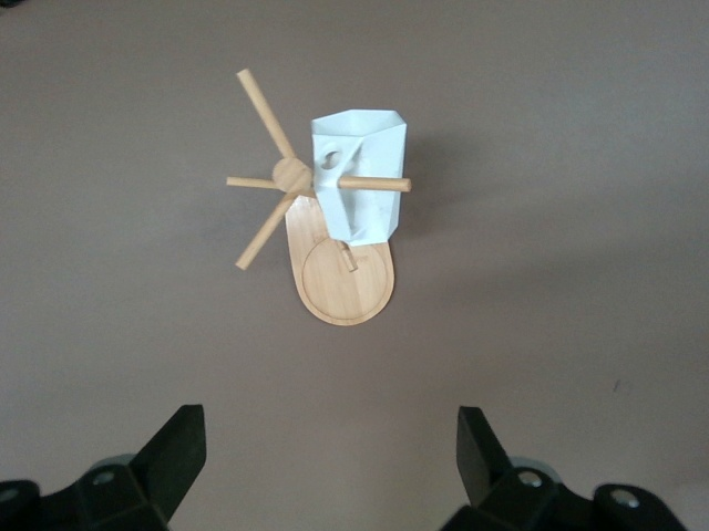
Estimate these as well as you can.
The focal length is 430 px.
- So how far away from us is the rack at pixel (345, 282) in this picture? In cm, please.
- 60.0 centimeters from the camera.
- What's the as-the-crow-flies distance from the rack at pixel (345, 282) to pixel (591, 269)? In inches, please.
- The distance is about 13.5 inches.
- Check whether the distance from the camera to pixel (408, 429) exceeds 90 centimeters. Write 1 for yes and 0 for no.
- 0
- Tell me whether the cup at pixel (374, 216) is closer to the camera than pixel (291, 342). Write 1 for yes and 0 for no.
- 1
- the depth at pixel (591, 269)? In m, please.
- Pixel (591, 269) sits about 0.596 meters away.
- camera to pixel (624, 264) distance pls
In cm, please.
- Somewhere near 59.4 centimeters.
